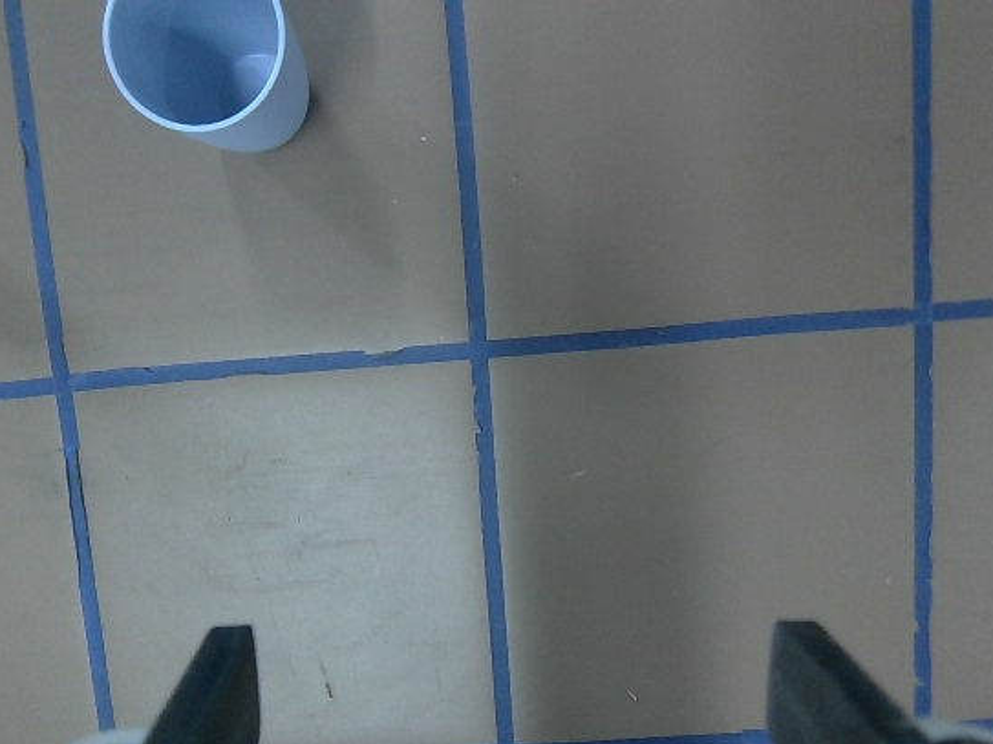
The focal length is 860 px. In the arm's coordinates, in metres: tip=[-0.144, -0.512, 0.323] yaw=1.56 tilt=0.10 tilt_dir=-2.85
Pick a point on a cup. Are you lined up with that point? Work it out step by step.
Cup: at (213, 68)
Spot straight below the gripper: (502, 442)
Gap right in the image ≈ -0.151 m
Gap up in the image ≈ 0.202 m
Image right, in the arm's axes = (cos(yaw), sin(yaw)) = (cos(1.56), sin(1.56)) = (0.011, 1.000)
Image up, in the arm's axes = (-sin(yaw), cos(yaw)) = (-1.000, 0.011)
Move = gap right × image right + gap up × image up = -0.151 × (0.011, 1.000) + 0.202 × (-1.000, 0.011) = (-0.204, -0.149) m
Goal = tip + move = (-0.144, -0.512) + (-0.204, -0.149) = (-0.348, -0.661) m
Distance to move = √((-0.204)² + (-0.149)²) = 0.253 m
Lined up (within 0.02 m)? 0.253 ≥ 0.02, so no
